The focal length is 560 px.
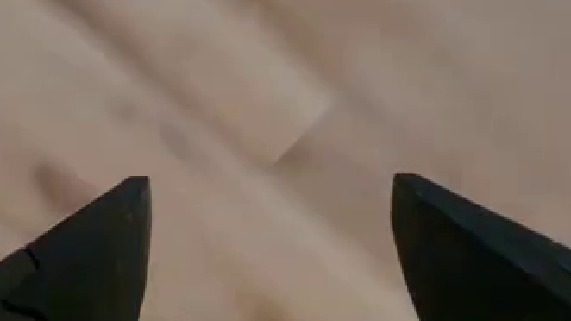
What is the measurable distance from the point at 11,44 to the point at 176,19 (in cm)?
6.9

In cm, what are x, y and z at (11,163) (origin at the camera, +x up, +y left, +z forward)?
(-0.1, 11.7, 23.0)

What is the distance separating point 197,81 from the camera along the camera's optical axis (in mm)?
214

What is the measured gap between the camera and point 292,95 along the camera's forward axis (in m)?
0.215

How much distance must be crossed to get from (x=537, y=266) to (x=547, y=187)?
0.168 m

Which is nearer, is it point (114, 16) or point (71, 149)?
point (114, 16)

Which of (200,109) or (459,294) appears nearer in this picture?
(459,294)

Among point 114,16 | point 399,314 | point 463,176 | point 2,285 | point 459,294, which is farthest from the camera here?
point 399,314

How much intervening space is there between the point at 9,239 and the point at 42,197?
0.093 ft

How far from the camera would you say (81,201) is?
0.774 feet

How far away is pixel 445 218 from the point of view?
0.291 ft

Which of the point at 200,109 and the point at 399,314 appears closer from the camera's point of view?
the point at 200,109

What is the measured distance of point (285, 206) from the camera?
0.234 metres

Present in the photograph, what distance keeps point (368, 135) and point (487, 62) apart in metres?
0.050

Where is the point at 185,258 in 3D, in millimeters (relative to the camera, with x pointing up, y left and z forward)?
(-42, 44, 245)

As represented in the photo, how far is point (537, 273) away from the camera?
0.236 feet

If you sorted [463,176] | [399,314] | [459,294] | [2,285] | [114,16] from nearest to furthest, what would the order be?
[2,285]
[459,294]
[114,16]
[463,176]
[399,314]

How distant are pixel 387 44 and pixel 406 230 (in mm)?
118

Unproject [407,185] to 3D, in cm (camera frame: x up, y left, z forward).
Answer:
(-0.4, -2.2, 10.5)

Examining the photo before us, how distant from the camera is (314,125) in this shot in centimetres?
21.9

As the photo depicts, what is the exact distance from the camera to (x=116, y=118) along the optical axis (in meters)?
0.220

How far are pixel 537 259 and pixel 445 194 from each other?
0.026 m

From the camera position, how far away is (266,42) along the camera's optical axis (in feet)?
0.678
